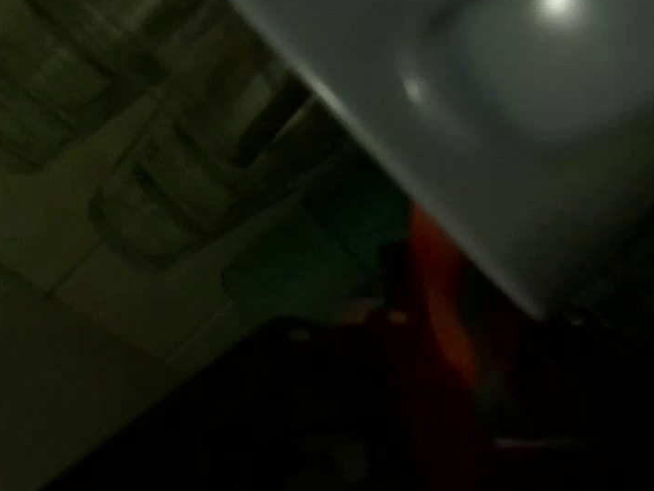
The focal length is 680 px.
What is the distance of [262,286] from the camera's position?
1.123 feet

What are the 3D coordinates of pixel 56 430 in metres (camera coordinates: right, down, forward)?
(-0.114, 0.078, 0.287)

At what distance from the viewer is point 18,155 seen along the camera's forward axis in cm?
27.3

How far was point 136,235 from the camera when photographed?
30.5cm

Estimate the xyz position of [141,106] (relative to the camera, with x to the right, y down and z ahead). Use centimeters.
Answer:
(-8.5, -6.4, 30.6)

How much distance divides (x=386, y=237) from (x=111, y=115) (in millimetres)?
137

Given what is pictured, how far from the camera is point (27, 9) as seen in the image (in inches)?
9.63

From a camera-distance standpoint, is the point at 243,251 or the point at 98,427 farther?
the point at 243,251

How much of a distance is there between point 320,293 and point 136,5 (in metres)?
0.160

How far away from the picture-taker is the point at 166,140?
29.3 cm

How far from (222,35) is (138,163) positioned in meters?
0.075

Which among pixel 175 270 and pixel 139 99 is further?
pixel 175 270

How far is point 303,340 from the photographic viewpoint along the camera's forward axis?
119mm

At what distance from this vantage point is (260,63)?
26.3 cm

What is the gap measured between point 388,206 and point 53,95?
0.156 metres

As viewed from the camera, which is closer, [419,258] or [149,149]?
[419,258]

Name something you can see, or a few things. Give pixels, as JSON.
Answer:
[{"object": "grey block", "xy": [534, 59]}, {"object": "orange spoon", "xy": [441, 281]}]

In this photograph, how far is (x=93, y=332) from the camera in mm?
371
